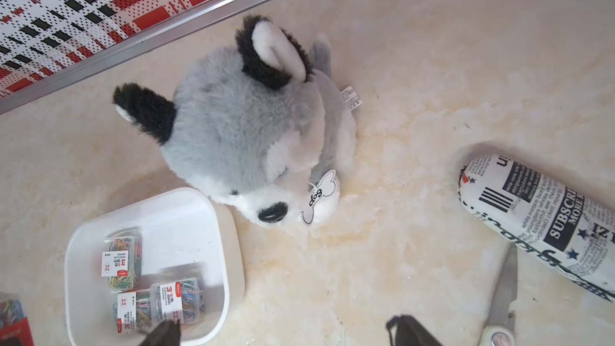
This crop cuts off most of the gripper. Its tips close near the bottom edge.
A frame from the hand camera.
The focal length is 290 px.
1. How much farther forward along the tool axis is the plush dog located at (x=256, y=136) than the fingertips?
Approximately 90 mm.
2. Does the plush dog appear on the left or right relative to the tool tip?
Left.
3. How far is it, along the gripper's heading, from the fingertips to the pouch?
Approximately 136 mm.
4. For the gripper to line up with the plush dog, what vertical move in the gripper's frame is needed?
36 mm up.
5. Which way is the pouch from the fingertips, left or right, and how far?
235 mm to the right.
